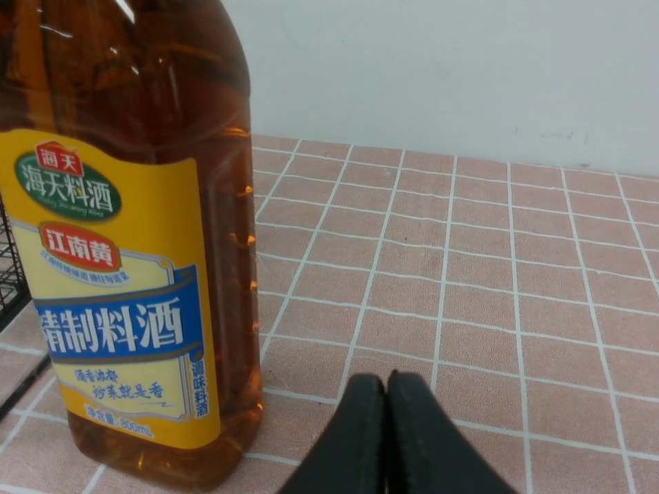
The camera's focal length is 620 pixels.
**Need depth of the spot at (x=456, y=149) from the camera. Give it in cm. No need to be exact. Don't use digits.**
Fifty-nine centimetres.

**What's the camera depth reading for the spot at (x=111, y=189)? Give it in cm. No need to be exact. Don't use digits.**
Twenty centimetres.

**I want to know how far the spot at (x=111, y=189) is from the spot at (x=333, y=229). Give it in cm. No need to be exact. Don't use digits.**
Twenty-eight centimetres.

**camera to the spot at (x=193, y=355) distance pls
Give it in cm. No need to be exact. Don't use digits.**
Twenty-five centimetres.

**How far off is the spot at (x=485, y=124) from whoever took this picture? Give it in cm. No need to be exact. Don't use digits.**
Fifty-seven centimetres.

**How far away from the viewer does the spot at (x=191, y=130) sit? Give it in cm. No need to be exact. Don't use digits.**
Twenty centimetres.

